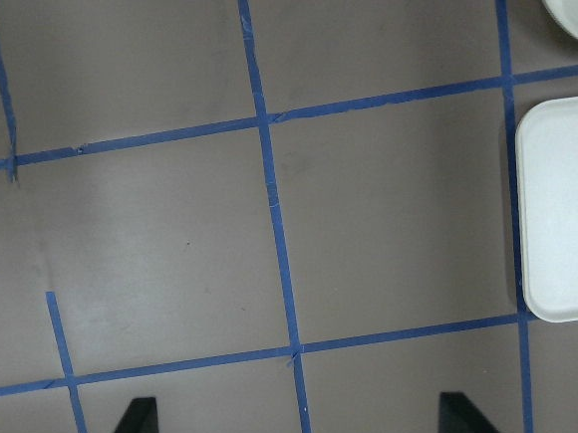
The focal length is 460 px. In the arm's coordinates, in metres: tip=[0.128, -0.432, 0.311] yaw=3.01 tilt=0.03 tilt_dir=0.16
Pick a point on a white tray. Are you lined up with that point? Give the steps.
White tray: pixel (548, 129)
Going straight down, the gripper lands at: (283, 263)
Offset right in the image ≈ 0.261 m
Offset up in the image ≈ 0.129 m
Image right, in the arm's axes = (cos(yaw), sin(yaw)) = (cos(3.01), sin(3.01)) = (-0.991, 0.131)
Image up, in the arm's axes = (-sin(yaw), cos(yaw)) = (-0.131, -0.991)
Move = offset right · image right + offset up · image up = 0.261 · (-0.991, 0.131) + 0.129 · (-0.131, -0.991) = (-0.276, -0.094) m
Target = tip + move = (0.128, -0.432) + (-0.276, -0.094) = (-0.148, -0.526) m
Distance to move = √((-0.276)² + (-0.094)²) = 0.292 m
Lined up (within 0.02 m)? 0.292 ≥ 0.02, so no
